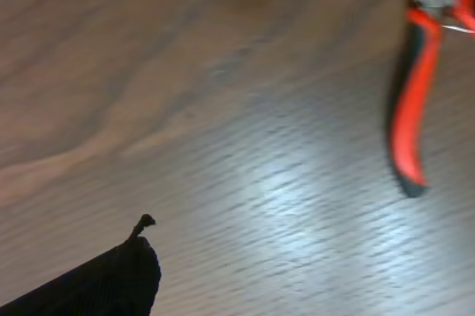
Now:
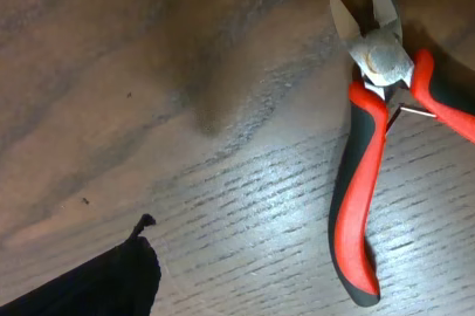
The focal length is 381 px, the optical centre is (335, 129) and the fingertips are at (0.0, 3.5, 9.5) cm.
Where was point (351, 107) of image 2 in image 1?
[408, 27]
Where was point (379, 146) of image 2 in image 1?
[432, 55]
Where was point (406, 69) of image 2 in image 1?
out of view
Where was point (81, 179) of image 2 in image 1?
[188, 97]
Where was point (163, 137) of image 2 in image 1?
[257, 60]
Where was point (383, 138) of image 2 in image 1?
[435, 48]
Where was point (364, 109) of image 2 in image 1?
[420, 25]
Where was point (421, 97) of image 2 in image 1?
[467, 16]
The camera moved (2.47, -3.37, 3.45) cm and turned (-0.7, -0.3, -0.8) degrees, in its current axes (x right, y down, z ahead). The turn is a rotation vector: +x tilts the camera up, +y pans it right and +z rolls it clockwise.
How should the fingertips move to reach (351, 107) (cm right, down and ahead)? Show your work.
Match in image 1: (408, 27)
Lens distortion: small
With the camera's turn undone = (408, 27) rotated by (0.7, 0.3, 0.8) degrees = (412, 23)
Shift in y = 23 - 107 = -84 px
Pixels from centre = 23 - 129 = -106 px
Depth = (focal length × move down - pixels from centre × move ahead) / shift = (381 × (-3.37) - (-106) × 3.45) / (-84) = (-1283.97 - (-365.7)) / (-84) = -918.27 / (-84) = 10.9 cm
Right of the camera = (x - centre x) × depth / focal length = (351 - 335) × 10.9 / 381 = 0.5 cm
Down from the camera = (y - centre y) × depth / focal length = (107 - 129) × 10.9 / 381 = -0.6 cm
From the fingertips = (right, down, depth) - fingertips = (0.5, -0.6, 10.9) - (0.0, 3.5, 9.5) = (0.5, -4.1, 1.4) cm
Between the fingers? no
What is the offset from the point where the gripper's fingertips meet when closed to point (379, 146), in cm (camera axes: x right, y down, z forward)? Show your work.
Match in image 1: (432, 55)
Lens distortion: small
With the camera's turn undone = (432, 55) rotated by (0.7, 0.3, 0.8) degrees = (435, 51)
Shift in y = 51 - 146 = -95 px
Pixels from centre = 51 - 129 = -78 px
Depth = (focal length × move down - pixels from centre × move ahead) / shift = (381 × (-3.37) - (-78) × 3.45) / (-95) = (-1283.97 - (-269.1)) / (-95) = -1014.87 / (-95) = 10.7 cm
Right of the camera = (x - centre x) × depth / focal length = (379 - 335) × 10.7 / 381 = 1.2 cm
Down from the camera = (y - centre y) × depth / focal length = (146 - 129) × 10.7 / 381 = 0.5 cm
From the fingertips = (right, down, depth) - fingertips = (1.2, 0.5, 10.7) - (0.0, 3.5, 9.5) = (1.2, -3.0, 1.2) cm
Between the fingers? no
